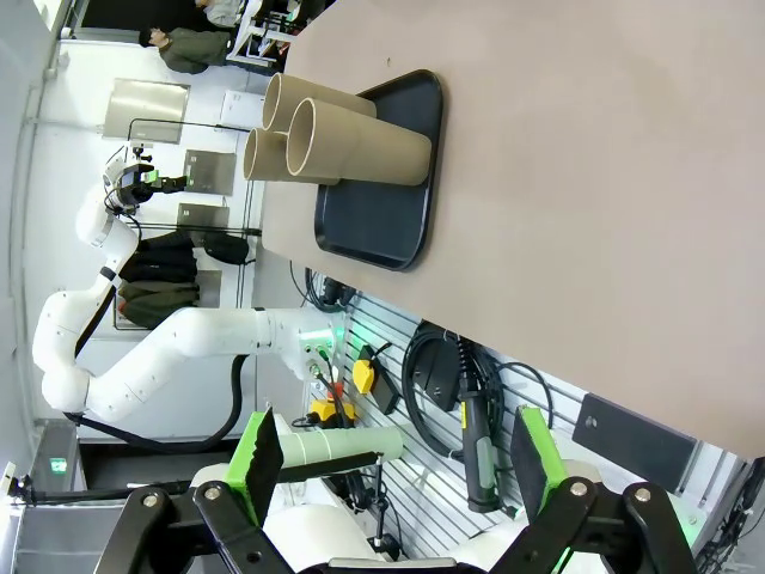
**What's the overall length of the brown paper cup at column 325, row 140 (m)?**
About 0.169 meters

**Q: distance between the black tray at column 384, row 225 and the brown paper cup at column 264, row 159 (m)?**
About 0.218 meters

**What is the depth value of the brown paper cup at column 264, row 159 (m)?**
About 0.624 meters

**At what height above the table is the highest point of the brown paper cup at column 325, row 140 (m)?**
About 0.161 meters

